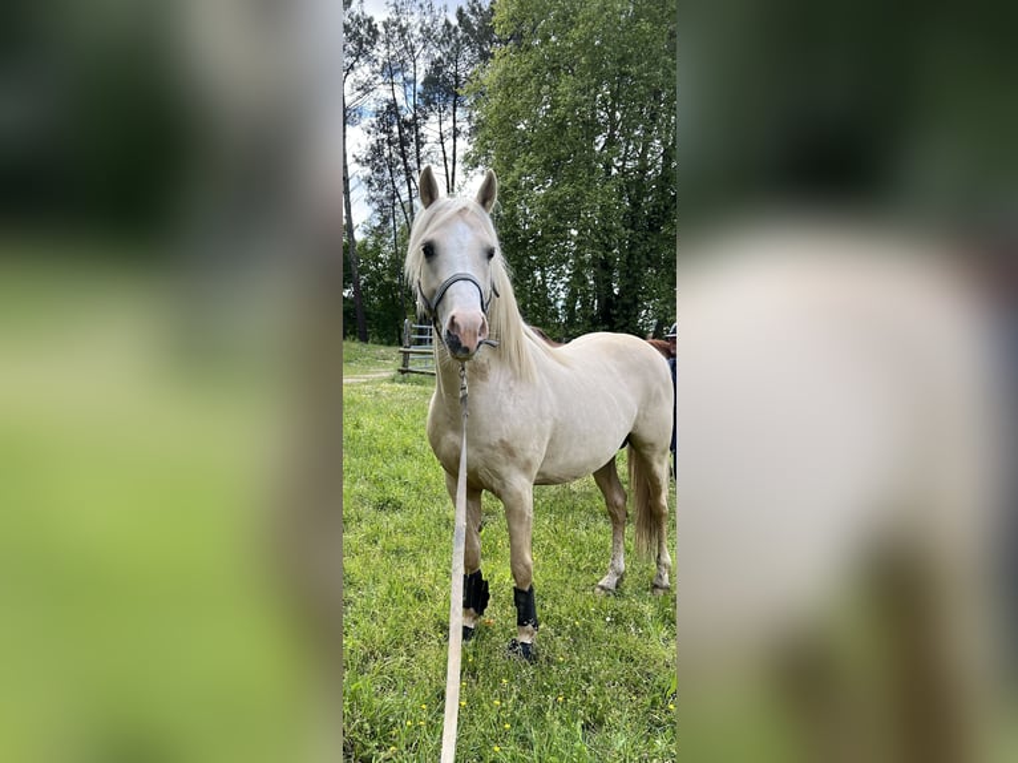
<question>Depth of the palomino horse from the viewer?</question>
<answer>2.40 m</answer>
